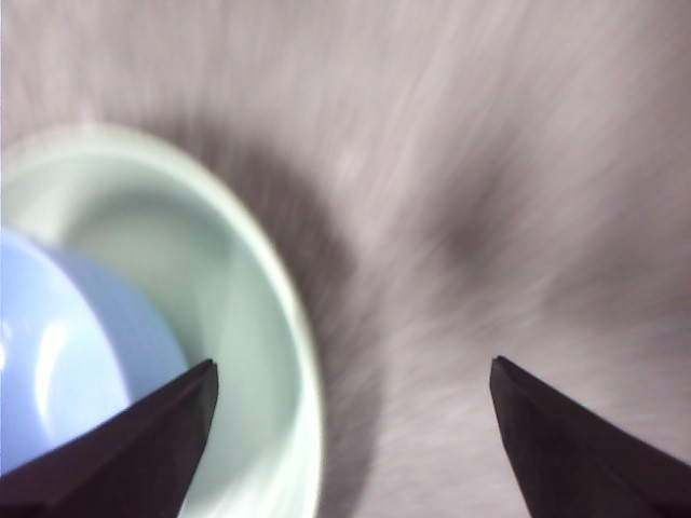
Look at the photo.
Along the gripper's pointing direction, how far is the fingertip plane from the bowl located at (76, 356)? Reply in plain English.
About 6.7 cm, forward only.
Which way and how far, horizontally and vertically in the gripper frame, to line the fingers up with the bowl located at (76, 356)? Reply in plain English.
Move the gripper 11.4 cm left and 3.7 cm down.
